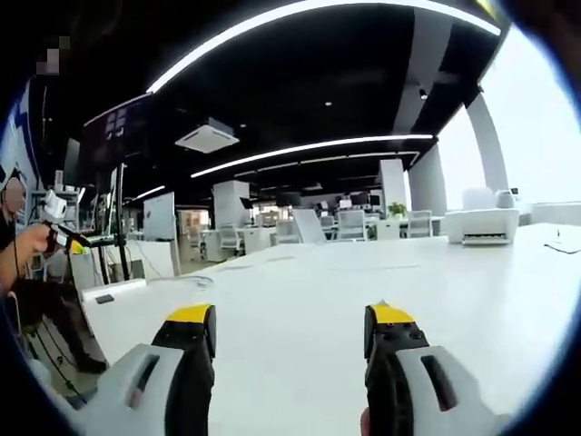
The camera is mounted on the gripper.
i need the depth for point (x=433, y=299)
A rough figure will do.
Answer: 26 centimetres
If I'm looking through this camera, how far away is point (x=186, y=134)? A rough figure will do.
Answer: 280 centimetres
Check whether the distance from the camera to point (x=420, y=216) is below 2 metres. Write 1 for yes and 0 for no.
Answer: 0
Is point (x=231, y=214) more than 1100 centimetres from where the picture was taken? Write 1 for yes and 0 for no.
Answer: 0
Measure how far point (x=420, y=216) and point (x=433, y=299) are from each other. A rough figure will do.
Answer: 306 centimetres
